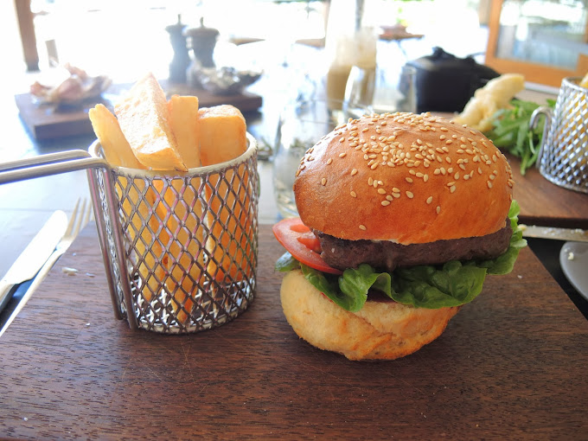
Query: What is the distance between the camera and the burnt orange bun crust seen at (403,181)? I need it in millimetres.
Result: 344 millimeters
Query: Give your best guess for how wide the burger seen at (394,233) is. I need it in millimetres.
Result: 103 millimeters
Query: What is the longest measurement of the beef patty seen at (411,252)? I need it in millimetres.
Result: 87 millimeters
